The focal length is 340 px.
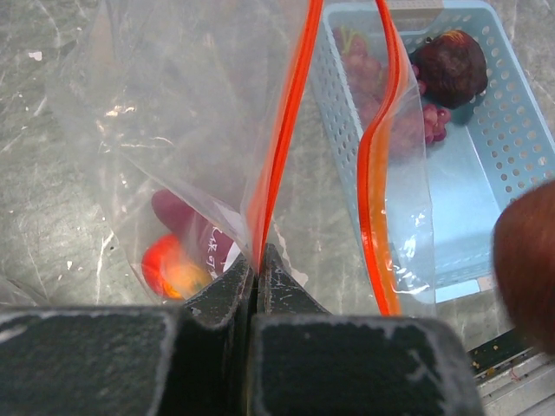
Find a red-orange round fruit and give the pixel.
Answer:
(169, 264)

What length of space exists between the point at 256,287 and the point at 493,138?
0.397 metres

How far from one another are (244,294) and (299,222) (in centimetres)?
26.2

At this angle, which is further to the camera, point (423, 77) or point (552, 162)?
point (423, 77)

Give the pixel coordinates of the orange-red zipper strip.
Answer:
[279,147]

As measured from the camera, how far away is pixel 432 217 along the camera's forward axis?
0.381 metres

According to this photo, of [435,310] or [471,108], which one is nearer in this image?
[435,310]

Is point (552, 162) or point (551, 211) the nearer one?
point (551, 211)

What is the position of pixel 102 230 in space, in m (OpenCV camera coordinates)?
(-0.161, 0.018, 0.313)

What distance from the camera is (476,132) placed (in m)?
0.407

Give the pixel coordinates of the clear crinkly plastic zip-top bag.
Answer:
(157, 113)

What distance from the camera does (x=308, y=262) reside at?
0.343 meters

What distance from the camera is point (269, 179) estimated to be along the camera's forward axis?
127 mm

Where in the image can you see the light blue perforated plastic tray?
(468, 209)

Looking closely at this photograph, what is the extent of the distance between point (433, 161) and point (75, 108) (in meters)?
0.396

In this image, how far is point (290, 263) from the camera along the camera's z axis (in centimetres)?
33.9

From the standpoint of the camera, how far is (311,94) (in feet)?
1.256

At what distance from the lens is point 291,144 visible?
14.75 inches

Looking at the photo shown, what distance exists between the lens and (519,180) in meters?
0.365

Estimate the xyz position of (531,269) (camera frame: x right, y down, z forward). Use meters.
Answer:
(0.062, 0.014, 0.081)

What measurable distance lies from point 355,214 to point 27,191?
31.9cm
